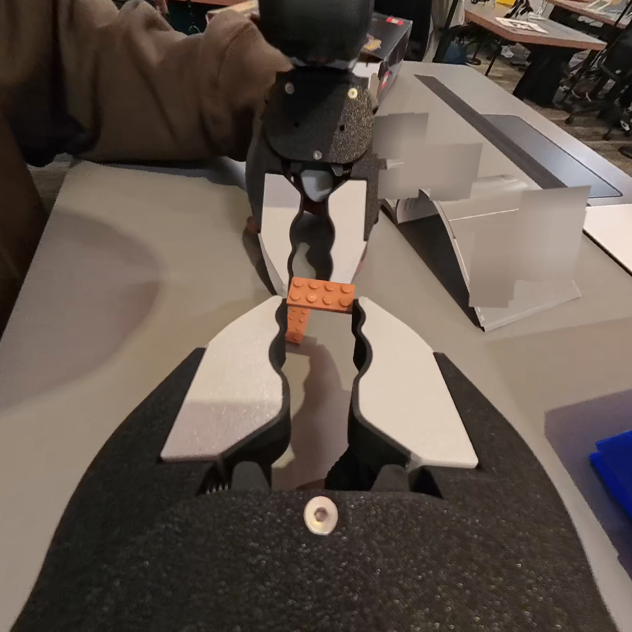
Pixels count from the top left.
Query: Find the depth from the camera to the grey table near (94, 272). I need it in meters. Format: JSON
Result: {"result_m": 0.226}
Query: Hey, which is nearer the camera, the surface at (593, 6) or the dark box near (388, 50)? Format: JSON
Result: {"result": "dark box near (388, 50)"}
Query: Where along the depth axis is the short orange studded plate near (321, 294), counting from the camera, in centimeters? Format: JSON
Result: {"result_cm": 13.9}
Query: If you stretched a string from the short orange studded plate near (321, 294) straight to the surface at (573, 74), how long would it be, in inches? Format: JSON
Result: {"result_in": 209.8}
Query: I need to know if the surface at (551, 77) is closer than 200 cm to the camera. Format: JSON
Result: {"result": false}
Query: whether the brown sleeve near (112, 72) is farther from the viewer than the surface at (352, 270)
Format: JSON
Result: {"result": true}
